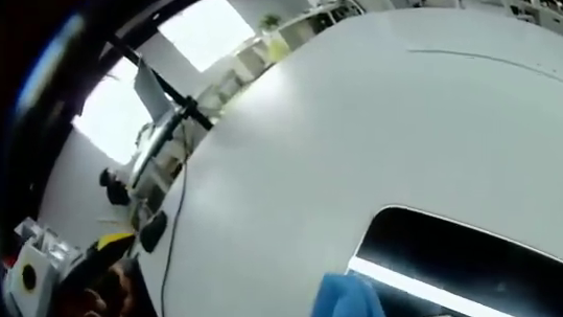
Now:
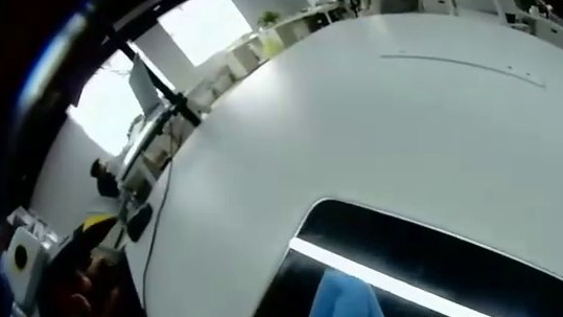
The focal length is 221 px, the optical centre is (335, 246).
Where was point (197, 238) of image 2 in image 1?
[219, 249]
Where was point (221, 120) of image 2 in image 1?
[235, 123]
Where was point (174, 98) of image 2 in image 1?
[184, 102]
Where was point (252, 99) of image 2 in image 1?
[266, 100]
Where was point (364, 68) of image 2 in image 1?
[385, 64]
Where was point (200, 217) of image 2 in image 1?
[220, 226]
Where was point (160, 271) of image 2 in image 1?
[178, 284]
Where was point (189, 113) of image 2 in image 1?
[200, 116]
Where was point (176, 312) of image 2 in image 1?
out of view
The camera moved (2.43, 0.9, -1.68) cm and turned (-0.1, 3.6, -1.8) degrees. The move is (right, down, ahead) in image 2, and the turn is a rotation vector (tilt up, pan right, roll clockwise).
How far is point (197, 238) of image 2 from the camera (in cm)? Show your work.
Same point in image 1: (219, 249)
Lens distortion: too large to triangulate
Depth ~ 24.0 cm
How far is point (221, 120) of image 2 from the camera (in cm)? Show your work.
Same point in image 1: (235, 123)
Lens distortion: too large to triangulate
Depth ~ 38.6 cm
